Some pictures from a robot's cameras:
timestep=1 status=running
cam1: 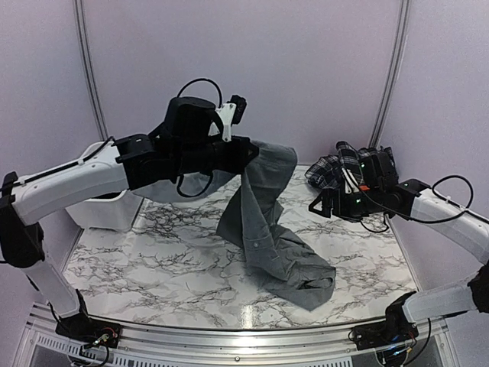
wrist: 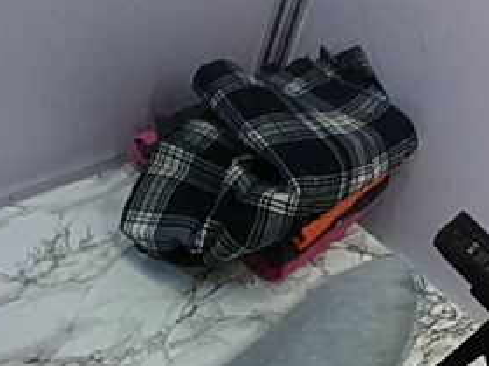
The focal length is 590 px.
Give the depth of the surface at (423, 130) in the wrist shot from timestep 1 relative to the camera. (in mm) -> Maybe 708mm.
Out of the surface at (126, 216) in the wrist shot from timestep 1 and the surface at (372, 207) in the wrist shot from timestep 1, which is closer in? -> It's the surface at (126, 216) in the wrist shot from timestep 1.
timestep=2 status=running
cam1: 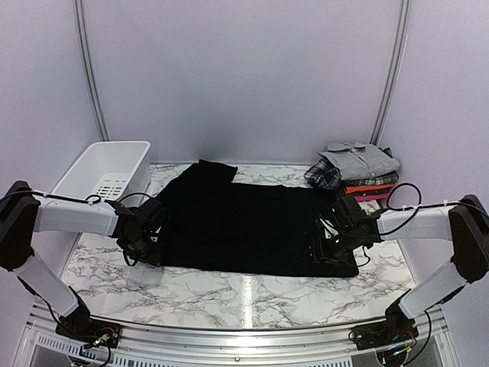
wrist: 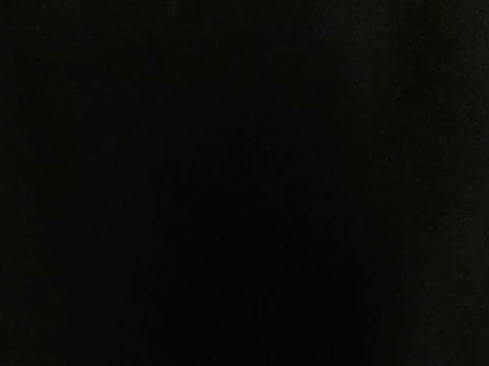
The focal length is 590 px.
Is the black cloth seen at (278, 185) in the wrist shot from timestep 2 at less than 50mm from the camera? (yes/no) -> no
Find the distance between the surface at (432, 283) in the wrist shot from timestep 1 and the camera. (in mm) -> Close to 691mm.
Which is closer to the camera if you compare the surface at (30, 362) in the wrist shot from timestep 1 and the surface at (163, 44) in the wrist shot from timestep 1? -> The nearer one is the surface at (30, 362) in the wrist shot from timestep 1.
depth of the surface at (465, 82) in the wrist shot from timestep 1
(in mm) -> 646mm from the camera.
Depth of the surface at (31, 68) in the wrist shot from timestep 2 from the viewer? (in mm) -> I'd estimate 93mm.
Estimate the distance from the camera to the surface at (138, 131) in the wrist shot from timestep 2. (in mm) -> It's 91mm away.
